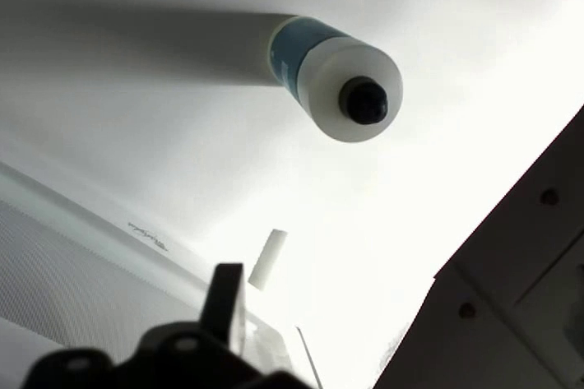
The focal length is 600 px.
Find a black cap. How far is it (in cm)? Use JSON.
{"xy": [364, 101], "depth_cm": 35.6}
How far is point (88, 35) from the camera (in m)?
0.493
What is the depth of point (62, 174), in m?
0.508
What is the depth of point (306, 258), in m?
0.618
